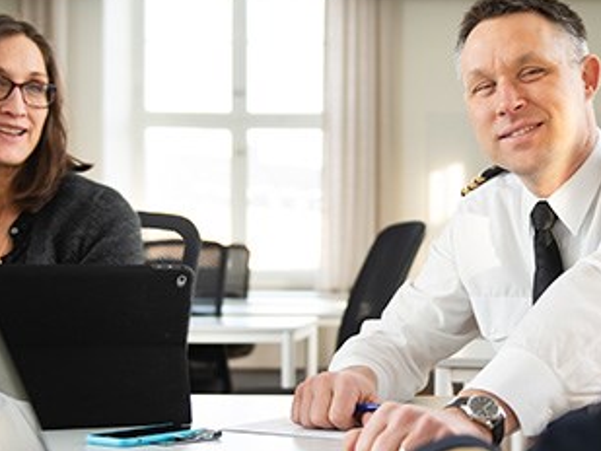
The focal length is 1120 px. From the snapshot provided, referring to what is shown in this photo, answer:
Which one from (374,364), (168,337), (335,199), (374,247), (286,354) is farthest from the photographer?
(335,199)

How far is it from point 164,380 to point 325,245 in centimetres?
698

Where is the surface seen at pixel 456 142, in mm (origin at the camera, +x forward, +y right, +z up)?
(8497, 1178, 630)

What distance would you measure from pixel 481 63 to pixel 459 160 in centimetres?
643

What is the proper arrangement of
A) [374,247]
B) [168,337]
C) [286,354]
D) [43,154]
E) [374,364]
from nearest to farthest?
[168,337] → [374,364] → [43,154] → [374,247] → [286,354]

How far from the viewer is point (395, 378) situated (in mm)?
1824

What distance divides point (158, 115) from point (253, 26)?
1.02 m

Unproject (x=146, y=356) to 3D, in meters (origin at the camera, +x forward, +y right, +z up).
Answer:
(1.52, -0.20, -0.17)

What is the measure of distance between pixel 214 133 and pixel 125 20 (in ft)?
3.60

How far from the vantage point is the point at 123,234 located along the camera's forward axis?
7.51 ft

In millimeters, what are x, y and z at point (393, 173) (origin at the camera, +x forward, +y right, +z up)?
(8631, 716, 396)

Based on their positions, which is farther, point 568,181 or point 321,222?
point 321,222

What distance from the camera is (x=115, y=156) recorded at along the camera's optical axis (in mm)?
8984

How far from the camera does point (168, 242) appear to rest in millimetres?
5556

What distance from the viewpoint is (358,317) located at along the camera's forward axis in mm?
3324

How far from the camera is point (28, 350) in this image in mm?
1486

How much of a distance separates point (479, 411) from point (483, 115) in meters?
0.90

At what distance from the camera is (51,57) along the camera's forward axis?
241cm

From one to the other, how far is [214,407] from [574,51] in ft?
3.15

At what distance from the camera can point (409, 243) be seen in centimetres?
331

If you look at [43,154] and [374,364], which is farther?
[43,154]

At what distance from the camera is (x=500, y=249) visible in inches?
83.1

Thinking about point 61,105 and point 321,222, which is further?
point 321,222
